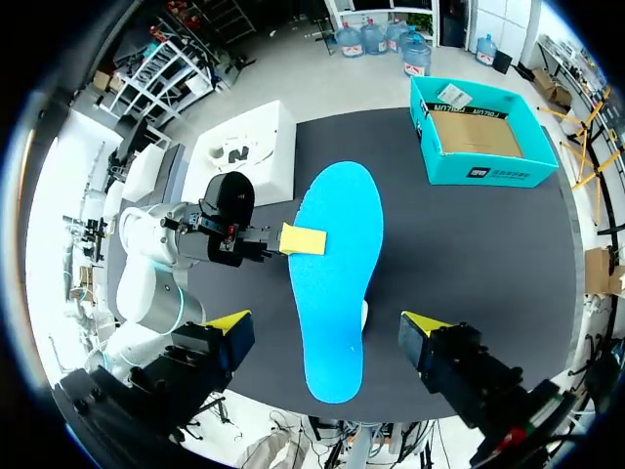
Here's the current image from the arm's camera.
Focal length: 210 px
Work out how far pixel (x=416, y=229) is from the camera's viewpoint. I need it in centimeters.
48.6cm.

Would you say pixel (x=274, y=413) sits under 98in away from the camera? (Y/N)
Y.

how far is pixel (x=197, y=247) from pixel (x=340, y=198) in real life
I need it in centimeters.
16.0cm.

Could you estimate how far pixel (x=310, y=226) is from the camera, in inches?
7.8in.

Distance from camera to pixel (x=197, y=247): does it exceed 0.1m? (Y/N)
Y.

